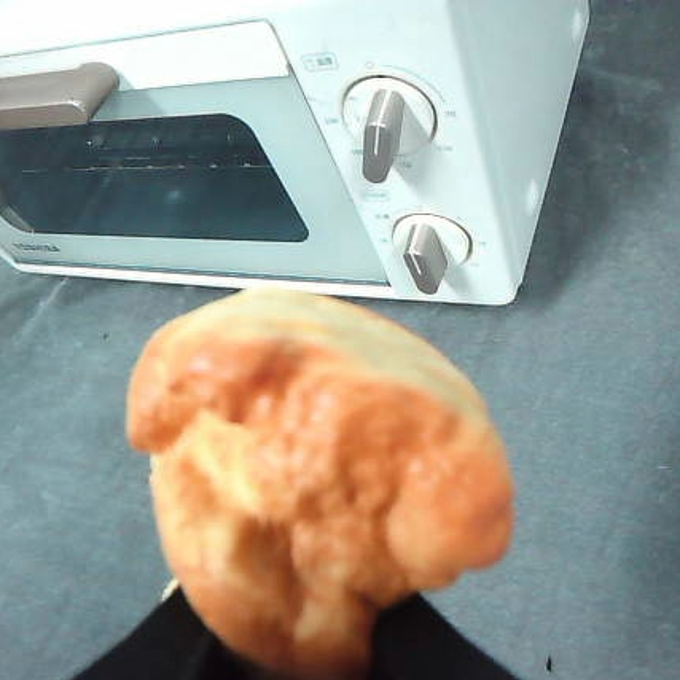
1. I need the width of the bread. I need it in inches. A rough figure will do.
It's about 2 inches across.
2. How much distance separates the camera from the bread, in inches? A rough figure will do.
3 inches from the camera.
